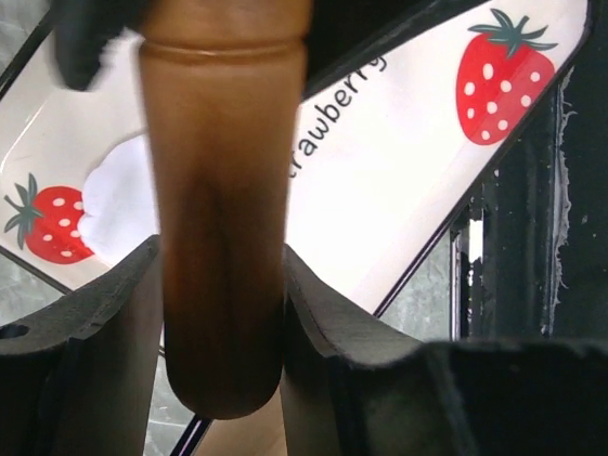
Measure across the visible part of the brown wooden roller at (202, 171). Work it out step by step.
True span ≈ 2.4 cm
Endpoints: (154, 168), (288, 179)
Span in the image = √((288 - 154)² + (179 - 168)²) = 134 px
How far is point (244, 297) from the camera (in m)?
0.092
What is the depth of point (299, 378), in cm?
8.1
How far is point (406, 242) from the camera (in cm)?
31.3
